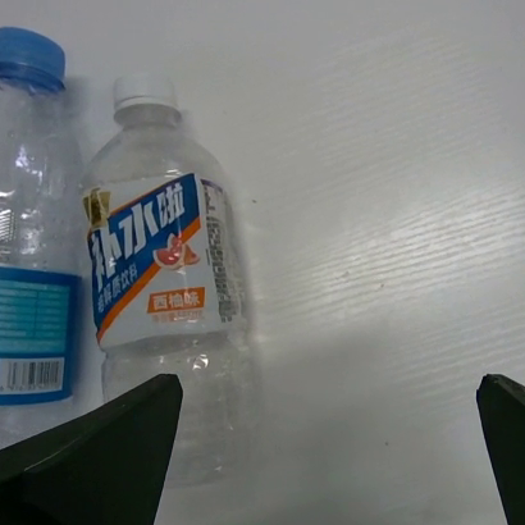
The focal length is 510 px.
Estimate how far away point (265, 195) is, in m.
0.282
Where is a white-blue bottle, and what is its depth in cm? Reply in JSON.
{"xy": [1, 323], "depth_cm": 22.4}
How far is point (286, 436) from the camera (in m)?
0.281
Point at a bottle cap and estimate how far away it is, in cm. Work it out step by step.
Pixel: (16, 45)
Edge pixels: (26, 65), (32, 31)
Span in pixels = √((32 − 26)² + (65 − 31)²) = 35 px
Actual span ≈ 1.7 cm
Distance = focal length × actual span / span in pixels = 510 × 1.7 / 35 = 24.8 cm
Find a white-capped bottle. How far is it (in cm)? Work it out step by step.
Pixel: (167, 275)
Edge pixels: (144, 73), (187, 482)
Span in pixels = √((187 − 144)² + (482 − 73)²) = 411 px
Actual span ≈ 19.4 cm
Distance = focal length × actual span / span in pixels = 510 × 19.4 / 411 = 24.1 cm
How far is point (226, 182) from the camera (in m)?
0.282
